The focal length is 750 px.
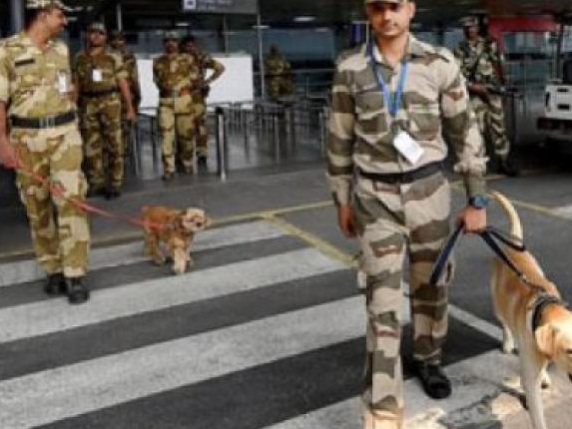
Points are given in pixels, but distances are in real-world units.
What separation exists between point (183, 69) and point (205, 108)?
857 millimetres

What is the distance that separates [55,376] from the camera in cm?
455

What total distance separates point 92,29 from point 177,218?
4.38 m

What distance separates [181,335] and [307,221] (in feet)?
9.98

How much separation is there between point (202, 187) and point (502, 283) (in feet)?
22.4

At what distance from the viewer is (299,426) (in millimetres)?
3697

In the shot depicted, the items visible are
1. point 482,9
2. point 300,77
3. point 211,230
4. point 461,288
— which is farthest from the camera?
point 300,77

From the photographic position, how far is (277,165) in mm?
11558

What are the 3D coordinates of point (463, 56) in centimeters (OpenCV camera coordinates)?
(225, -202, 939)

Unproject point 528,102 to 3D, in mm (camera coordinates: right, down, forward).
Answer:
(6505, -3036, 19614)

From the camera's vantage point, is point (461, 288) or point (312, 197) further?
point (312, 197)

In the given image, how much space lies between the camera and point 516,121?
15332 mm

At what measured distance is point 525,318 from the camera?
3.10 meters

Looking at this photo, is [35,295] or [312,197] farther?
[312,197]

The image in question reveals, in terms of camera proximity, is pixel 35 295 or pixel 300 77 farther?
pixel 300 77

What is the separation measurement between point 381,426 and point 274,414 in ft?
2.59

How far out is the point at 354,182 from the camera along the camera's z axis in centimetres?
342

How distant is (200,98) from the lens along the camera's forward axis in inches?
446

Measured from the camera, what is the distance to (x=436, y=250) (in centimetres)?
344

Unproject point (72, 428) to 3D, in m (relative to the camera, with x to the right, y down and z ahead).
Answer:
(-1.03, 1.05, 3.91)

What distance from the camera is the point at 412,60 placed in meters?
3.25

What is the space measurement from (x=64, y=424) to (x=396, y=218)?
198 cm

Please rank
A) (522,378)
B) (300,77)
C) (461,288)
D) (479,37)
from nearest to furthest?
(522,378) < (461,288) < (479,37) < (300,77)
